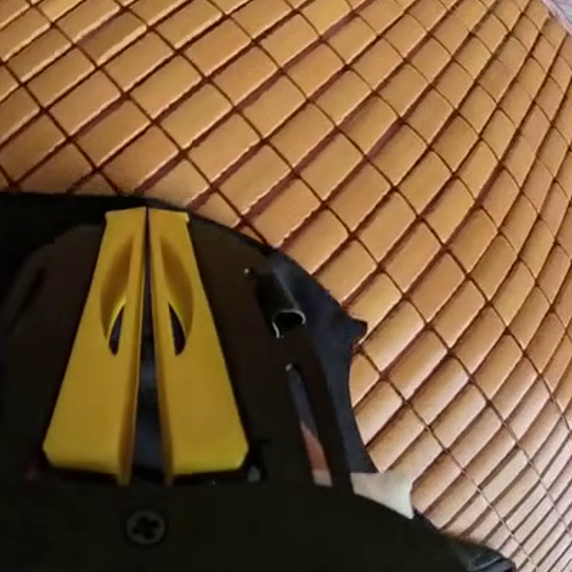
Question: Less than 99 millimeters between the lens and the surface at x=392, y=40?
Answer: No.

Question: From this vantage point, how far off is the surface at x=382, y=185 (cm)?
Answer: 22.6

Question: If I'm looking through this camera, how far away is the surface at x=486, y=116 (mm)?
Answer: 253

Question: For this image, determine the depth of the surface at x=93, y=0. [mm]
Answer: 176

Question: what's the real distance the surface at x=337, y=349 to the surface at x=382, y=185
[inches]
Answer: 3.7

